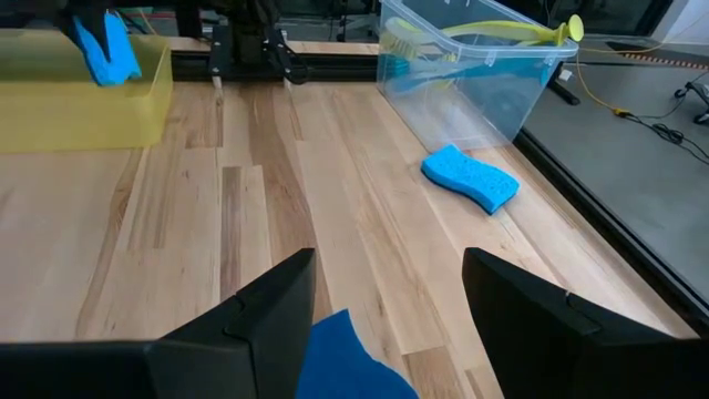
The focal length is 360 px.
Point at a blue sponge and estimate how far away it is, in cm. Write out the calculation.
Location: (454, 171)
Endpoints: (430, 155), (508, 199)
Size in the image = sqrt((508 - 430)^2 + (199 - 155)^2) = 90 px
Real size: about 10.7 cm
Depth = focal length * real size / size in the image = 360 * 10.7 / 90 = 42.8 cm
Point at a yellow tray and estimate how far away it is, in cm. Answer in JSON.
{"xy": [62, 114], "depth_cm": 36.9}
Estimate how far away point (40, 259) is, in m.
0.292
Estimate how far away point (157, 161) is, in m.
0.403
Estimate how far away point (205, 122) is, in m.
0.475
